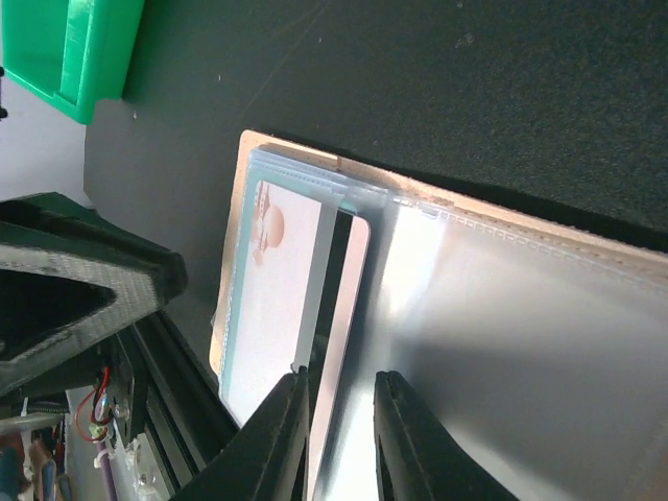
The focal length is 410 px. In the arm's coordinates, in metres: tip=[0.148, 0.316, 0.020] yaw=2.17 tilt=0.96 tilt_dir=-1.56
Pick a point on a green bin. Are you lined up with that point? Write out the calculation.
Green bin: pixel (66, 47)
Spot straight below the gripper: (366, 387)
Error right in the image ≈ -0.256 m
Error up in the image ≈ 0.181 m
Image right, in the arm's axes = (cos(yaw), sin(yaw)) = (cos(2.17), sin(2.17)) = (-0.564, 0.826)
Image up, in the arm's axes = (-sin(yaw), cos(yaw)) = (-0.826, -0.564)
Move = error right × image right + error up × image up = -0.256 × (-0.564, 0.826) + 0.181 × (-0.826, -0.564) = (-0.005, -0.314) m
New position = tip + move = (0.148, 0.316) + (-0.005, -0.314) = (0.143, 0.002) m
Distance to move = √((-0.005)² + (-0.314)²) = 0.314 m
Lined up (within 0.02 m)? 0.314 ≥ 0.02, so no
